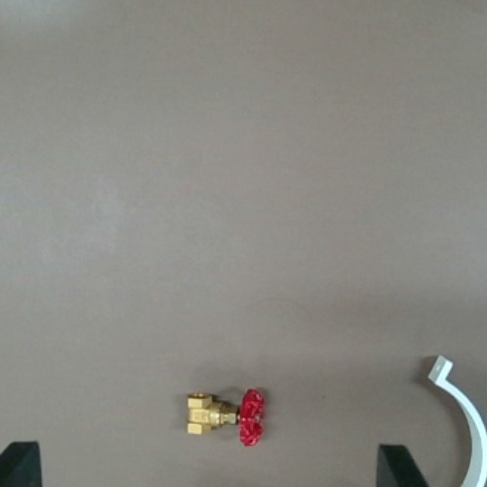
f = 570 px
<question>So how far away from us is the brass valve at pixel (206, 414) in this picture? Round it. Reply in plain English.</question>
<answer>The estimated depth of the brass valve at pixel (206, 414) from the camera is 21 in.</answer>
